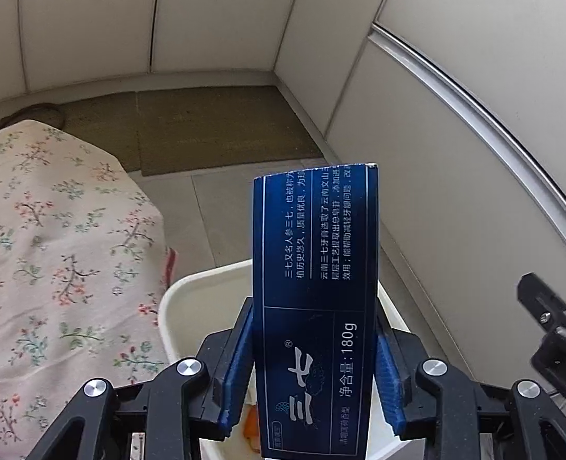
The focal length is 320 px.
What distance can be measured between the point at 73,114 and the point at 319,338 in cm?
100.3

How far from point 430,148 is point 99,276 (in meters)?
0.511

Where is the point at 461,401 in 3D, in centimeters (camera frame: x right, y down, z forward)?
(3.9, 3.9, 5.7)

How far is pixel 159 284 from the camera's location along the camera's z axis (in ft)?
0.974

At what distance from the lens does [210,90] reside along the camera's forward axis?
3.152 ft

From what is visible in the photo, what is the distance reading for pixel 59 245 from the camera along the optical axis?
0.271 m

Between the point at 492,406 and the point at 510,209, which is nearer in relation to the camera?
the point at 492,406

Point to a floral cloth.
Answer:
(17,253)

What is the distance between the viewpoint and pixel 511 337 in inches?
15.18

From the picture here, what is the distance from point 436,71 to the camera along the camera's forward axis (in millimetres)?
436

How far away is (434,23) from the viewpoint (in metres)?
0.413

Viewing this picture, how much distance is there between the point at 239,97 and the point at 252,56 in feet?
0.461

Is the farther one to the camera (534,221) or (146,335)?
(534,221)

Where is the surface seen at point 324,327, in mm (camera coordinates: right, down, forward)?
(13, 31, 97)

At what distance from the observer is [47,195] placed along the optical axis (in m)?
0.303

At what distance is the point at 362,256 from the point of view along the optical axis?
0.095 meters

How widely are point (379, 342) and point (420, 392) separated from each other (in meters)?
0.024

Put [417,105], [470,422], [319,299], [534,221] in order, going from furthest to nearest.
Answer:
[417,105] > [534,221] > [319,299] > [470,422]
